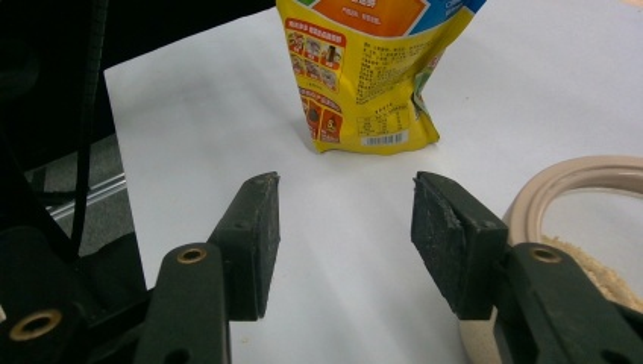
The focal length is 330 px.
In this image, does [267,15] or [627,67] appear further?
[267,15]

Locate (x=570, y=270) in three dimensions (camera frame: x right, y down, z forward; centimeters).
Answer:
(4.7, 1.7, 6.2)

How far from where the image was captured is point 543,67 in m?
0.291

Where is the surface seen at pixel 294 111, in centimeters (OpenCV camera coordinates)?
(-2.4, -6.4, 29.9)

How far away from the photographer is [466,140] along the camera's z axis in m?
0.252

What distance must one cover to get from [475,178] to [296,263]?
13.6 cm

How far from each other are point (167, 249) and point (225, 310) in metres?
0.199

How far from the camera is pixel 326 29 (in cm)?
18.9

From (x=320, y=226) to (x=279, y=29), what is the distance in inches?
10.87

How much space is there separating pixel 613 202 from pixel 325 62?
0.199 metres

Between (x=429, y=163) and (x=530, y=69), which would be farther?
(x=530, y=69)

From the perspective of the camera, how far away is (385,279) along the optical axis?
0.195 m

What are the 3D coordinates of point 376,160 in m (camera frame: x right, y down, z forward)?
(0.043, -0.016, 0.252)

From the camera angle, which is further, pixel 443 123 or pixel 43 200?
pixel 43 200

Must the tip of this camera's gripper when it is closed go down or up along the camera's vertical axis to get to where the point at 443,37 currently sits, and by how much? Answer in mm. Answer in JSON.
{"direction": "up", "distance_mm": 86}

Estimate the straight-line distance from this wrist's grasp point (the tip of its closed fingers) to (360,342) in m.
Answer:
0.102

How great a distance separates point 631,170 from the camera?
0.113 meters

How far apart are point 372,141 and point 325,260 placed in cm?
9.0

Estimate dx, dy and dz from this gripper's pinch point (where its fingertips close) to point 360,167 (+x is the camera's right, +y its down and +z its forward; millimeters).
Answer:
(21, -17, 138)

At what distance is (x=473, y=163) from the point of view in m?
0.238

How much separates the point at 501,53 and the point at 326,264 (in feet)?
0.866

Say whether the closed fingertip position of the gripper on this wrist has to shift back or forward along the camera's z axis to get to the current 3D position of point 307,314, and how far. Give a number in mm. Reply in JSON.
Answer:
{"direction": "forward", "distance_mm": 77}

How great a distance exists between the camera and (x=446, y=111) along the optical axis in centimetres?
27.4

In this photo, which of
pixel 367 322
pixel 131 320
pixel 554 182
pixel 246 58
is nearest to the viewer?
pixel 131 320

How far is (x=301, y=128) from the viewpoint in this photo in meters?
0.286

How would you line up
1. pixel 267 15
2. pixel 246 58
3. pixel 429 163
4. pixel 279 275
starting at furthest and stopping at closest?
pixel 267 15 > pixel 246 58 > pixel 429 163 > pixel 279 275

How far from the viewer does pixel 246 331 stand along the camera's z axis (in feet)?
0.616
